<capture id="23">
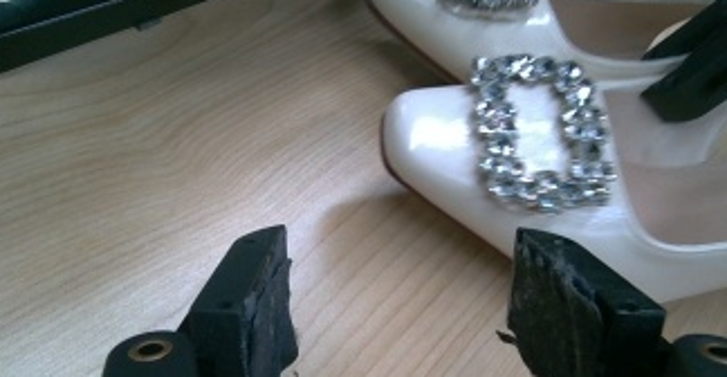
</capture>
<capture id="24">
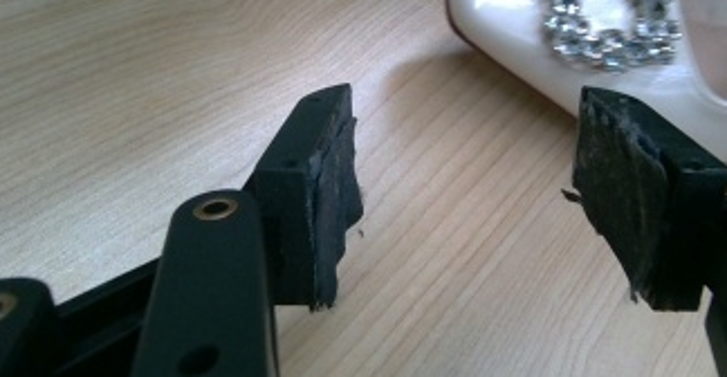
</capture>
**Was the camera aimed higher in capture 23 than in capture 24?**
yes

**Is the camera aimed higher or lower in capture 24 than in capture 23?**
lower

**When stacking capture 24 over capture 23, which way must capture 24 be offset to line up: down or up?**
down

